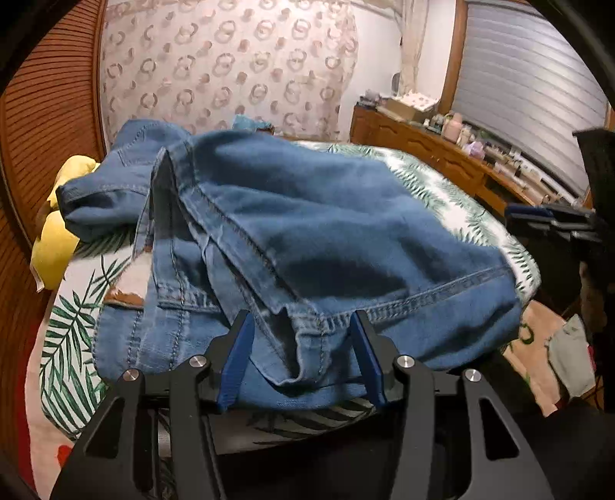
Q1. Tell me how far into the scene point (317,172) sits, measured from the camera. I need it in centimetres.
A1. 18.4

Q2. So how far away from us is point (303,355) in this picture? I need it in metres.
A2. 0.103

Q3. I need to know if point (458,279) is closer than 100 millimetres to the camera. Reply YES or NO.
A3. NO

